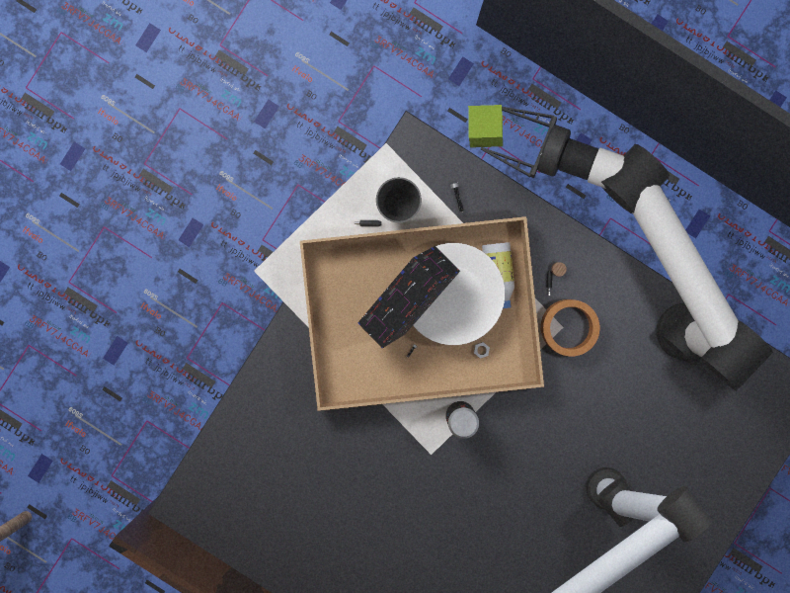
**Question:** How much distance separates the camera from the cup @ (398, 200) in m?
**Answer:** 2.53

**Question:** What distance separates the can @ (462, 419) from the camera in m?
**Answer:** 2.40

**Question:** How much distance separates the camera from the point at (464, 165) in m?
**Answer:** 2.53

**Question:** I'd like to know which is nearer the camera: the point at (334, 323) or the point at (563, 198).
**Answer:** point at (334, 323)

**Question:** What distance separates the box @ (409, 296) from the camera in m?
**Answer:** 2.36

